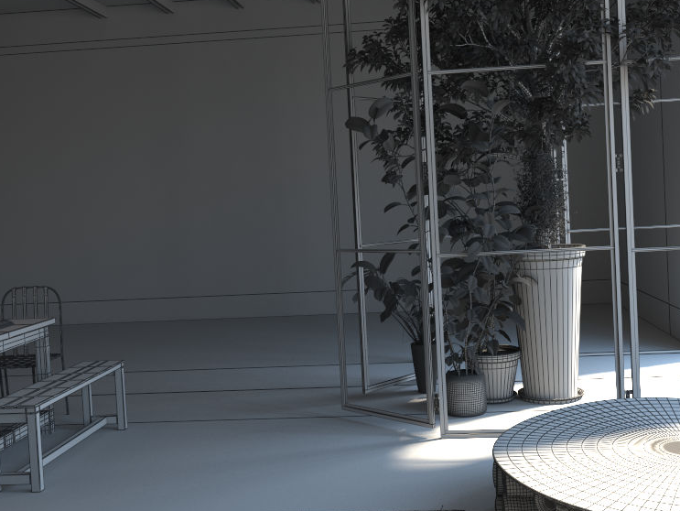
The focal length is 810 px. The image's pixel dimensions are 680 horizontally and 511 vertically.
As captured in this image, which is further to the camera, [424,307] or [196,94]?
[196,94]

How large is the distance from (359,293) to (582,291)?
5.49 m

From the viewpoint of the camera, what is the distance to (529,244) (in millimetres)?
5760

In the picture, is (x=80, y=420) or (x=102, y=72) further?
(x=102, y=72)

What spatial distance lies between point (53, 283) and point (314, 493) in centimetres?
823

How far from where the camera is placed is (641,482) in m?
3.06

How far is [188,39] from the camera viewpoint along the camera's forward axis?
11.0 metres

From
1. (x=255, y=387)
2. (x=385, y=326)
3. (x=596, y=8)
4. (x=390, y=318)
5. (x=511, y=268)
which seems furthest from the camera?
(x=390, y=318)

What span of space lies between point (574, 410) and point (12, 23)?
9991 millimetres

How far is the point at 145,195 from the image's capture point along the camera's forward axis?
11.2 metres

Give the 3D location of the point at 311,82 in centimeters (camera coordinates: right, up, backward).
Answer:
(-38, 231, -1084)

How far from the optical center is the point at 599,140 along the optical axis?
10.4 meters

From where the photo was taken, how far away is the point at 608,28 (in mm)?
4676

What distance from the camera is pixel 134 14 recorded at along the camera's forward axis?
36.3ft

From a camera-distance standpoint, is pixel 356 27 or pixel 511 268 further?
pixel 356 27

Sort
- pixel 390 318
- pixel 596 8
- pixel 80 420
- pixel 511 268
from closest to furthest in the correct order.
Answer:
pixel 596 8, pixel 511 268, pixel 80 420, pixel 390 318

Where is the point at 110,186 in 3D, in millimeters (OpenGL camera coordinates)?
(-3147, 952, -11272)

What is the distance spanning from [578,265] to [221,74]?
22.1ft

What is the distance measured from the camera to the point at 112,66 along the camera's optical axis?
11158 mm

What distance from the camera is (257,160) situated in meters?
11.0

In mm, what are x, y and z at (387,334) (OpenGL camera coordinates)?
(533, -881, -9067)

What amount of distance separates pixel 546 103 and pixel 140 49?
24.4ft

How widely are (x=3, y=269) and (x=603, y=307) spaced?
816 centimetres
